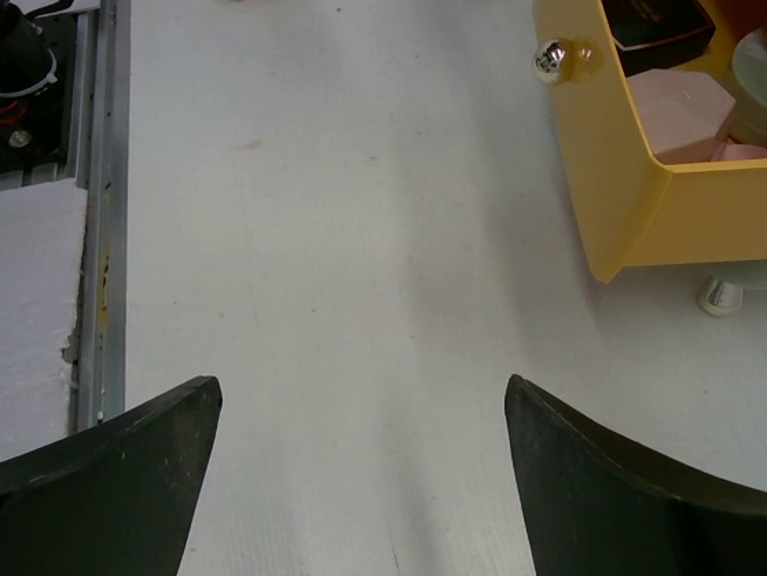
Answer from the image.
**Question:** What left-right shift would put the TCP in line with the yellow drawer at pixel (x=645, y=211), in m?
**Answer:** 0.110 to the right

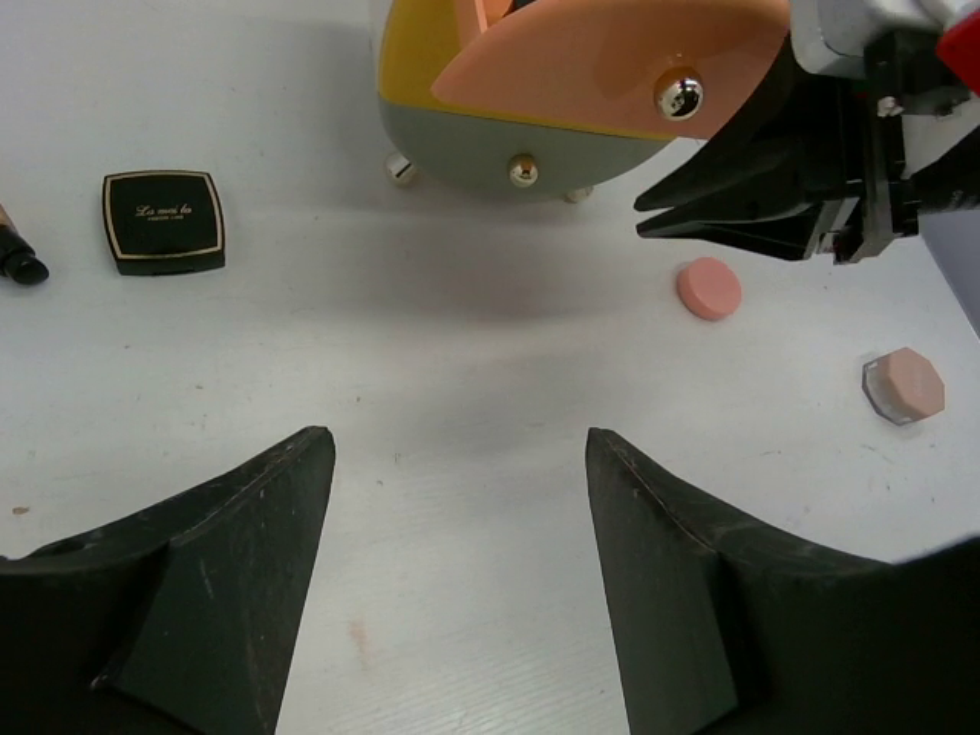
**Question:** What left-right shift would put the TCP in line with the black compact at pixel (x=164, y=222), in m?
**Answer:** 0.190 to the left

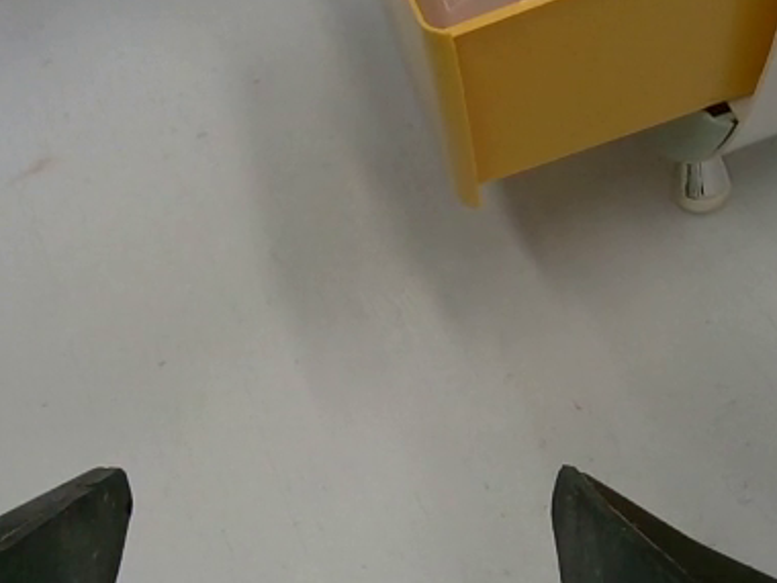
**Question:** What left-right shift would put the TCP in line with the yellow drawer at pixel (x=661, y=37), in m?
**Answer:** 0.090 to the right

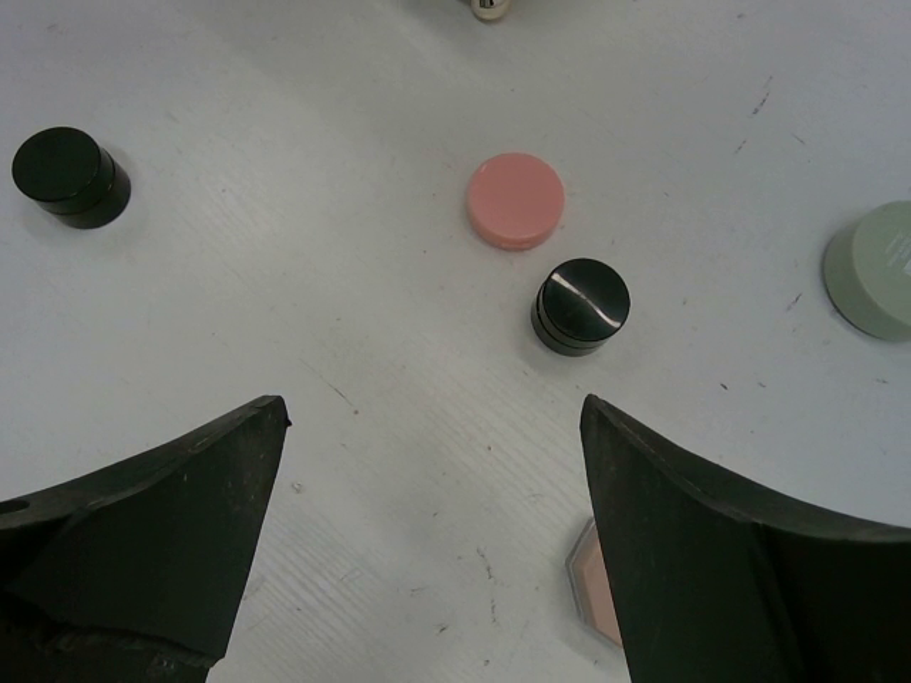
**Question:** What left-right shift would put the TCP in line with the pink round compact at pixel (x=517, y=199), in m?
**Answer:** 0.039 to the right

